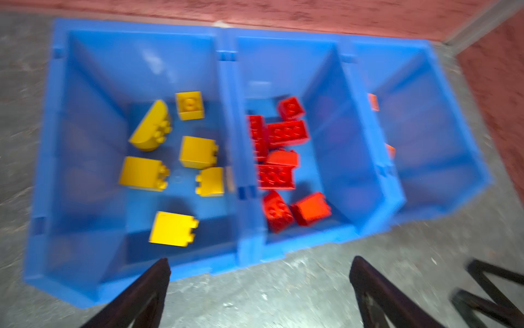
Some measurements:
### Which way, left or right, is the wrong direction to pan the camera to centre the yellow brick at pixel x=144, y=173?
Right.

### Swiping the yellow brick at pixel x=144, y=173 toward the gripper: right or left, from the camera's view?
Right.

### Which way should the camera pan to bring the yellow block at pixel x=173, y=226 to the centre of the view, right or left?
Left.

